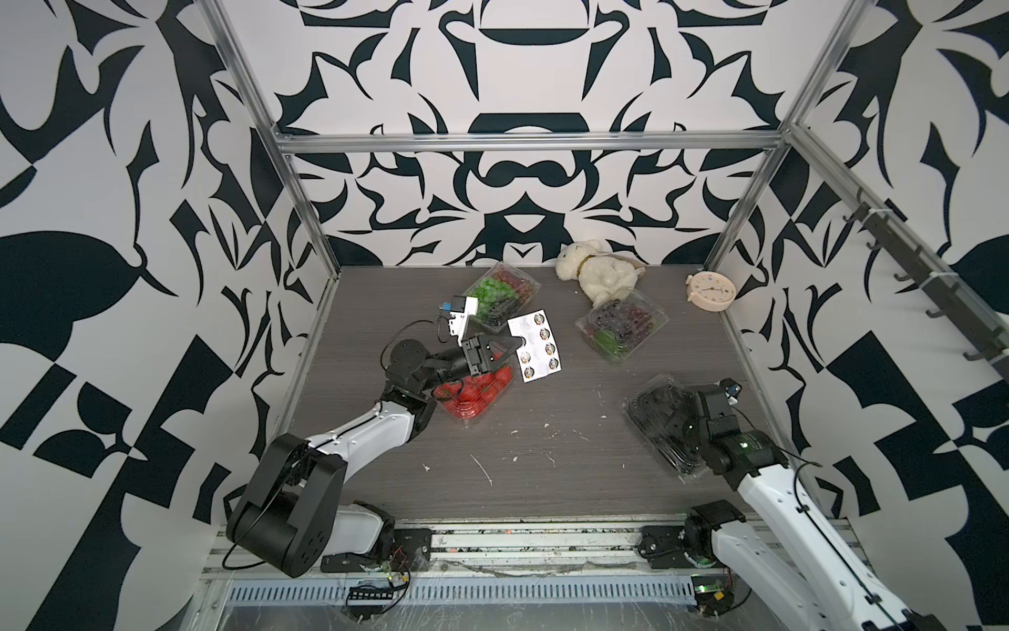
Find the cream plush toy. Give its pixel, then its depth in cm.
(605, 274), 106.3 cm
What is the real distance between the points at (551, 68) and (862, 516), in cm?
106.9
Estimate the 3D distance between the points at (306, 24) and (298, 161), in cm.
31.2
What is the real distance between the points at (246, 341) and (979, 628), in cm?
134.3
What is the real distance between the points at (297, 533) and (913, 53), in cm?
114.6
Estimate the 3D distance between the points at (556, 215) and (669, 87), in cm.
40.5
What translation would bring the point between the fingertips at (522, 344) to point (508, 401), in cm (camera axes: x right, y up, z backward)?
-2.2, -16.0, -23.9
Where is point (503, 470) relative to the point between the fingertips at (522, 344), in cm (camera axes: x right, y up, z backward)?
-3.4, -28.5, -14.3
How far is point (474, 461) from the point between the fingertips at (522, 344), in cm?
32.3
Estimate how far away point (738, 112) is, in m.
0.91
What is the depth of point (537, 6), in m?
0.76
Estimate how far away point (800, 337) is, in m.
0.91
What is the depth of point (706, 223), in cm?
114.4
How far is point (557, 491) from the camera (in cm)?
82.7
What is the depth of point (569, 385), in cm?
97.9
